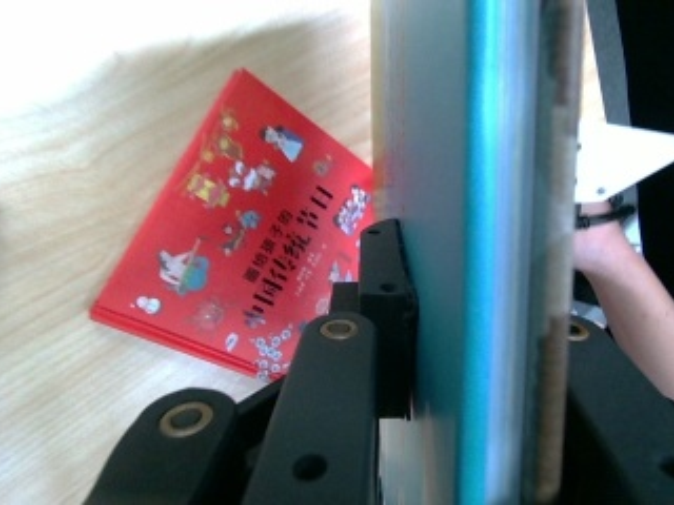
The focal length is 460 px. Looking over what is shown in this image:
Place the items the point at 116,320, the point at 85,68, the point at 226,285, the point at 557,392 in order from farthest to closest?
the point at 226,285 > the point at 116,320 > the point at 85,68 > the point at 557,392

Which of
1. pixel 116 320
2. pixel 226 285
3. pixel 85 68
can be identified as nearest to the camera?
pixel 85 68

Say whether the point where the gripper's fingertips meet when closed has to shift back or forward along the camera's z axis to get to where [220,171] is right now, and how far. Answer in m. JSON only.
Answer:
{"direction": "forward", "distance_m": 0.185}

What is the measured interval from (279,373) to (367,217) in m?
0.134

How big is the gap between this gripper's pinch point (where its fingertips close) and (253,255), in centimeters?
21.8

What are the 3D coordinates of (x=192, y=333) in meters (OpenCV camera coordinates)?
(-0.092, 0.053, 0.306)

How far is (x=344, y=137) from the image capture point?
0.343 meters

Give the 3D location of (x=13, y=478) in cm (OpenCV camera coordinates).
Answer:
(-18.8, 13.2, 28.4)

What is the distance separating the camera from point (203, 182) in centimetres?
29.2

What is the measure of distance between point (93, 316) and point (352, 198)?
18.4 cm

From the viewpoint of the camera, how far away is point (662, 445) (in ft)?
0.162

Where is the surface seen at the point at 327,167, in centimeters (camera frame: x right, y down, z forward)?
(-0.6, -6.1, 33.0)

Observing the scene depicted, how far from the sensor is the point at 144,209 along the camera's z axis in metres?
0.289

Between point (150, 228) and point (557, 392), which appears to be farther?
point (150, 228)

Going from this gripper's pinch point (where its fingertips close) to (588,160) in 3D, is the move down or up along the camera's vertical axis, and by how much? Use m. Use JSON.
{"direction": "up", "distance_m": 0.056}

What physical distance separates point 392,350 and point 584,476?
0.040m

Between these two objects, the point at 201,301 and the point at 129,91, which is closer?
the point at 129,91

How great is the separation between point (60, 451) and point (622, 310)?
0.423 m

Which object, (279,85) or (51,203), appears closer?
(51,203)

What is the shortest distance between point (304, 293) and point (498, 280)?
29.2cm

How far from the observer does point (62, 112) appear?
0.262 meters

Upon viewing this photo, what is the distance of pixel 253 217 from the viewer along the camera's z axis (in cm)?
31.0

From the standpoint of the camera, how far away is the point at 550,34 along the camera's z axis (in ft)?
0.151

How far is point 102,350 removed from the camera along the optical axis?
0.293 m

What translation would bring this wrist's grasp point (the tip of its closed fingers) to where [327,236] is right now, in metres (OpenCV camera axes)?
(-0.026, -0.013, 0.229)

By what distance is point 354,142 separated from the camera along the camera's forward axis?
0.348 meters

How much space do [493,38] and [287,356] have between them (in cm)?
31.4
